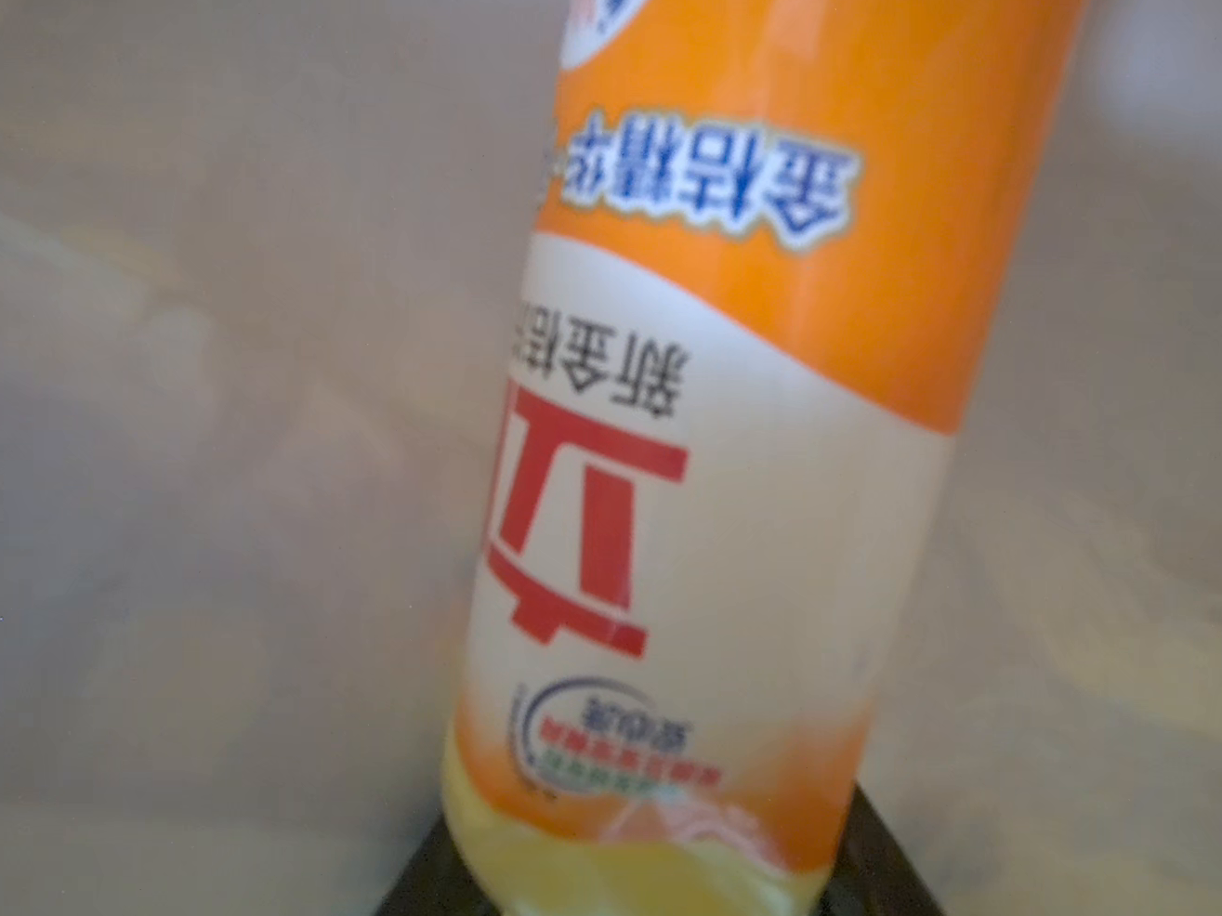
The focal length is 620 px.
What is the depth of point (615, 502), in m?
0.059
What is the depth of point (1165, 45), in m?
0.099
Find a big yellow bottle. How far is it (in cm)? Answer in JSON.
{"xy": [816, 51], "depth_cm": 5.3}
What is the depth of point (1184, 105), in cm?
10.2
